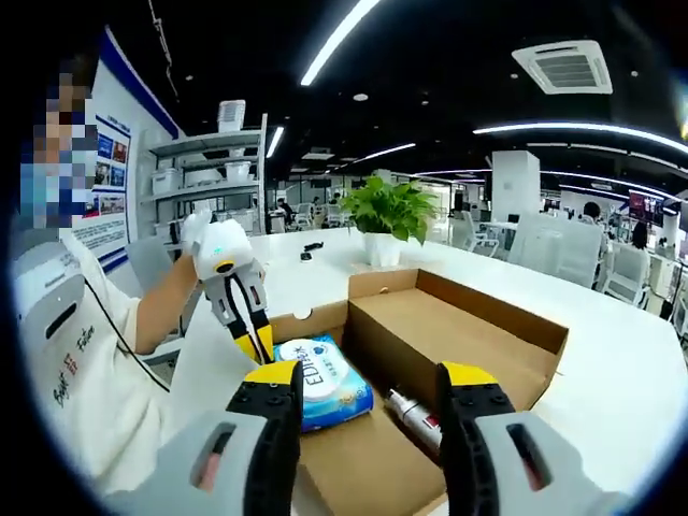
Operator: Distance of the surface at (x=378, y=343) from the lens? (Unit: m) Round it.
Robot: From the lens, the surface at (x=378, y=343) is about 0.3 metres away.
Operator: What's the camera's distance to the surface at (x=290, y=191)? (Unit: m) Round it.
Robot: In camera coordinates, the surface at (x=290, y=191) has a depth of 5.2 metres.
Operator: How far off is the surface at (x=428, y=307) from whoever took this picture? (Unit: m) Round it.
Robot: The camera is separated from the surface at (x=428, y=307) by 0.3 metres.
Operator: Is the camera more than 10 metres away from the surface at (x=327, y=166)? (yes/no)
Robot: No
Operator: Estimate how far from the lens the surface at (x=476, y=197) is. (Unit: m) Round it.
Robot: From the lens, the surface at (x=476, y=197) is about 4.8 metres away.
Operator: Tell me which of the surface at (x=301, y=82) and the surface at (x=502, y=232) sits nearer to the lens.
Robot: Out of the surface at (x=301, y=82) and the surface at (x=502, y=232), closest to the camera is the surface at (x=301, y=82).
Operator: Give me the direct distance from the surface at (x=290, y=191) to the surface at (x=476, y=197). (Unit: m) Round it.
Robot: As the crow flies, the surface at (x=290, y=191) to the surface at (x=476, y=197) is 4.5 metres.
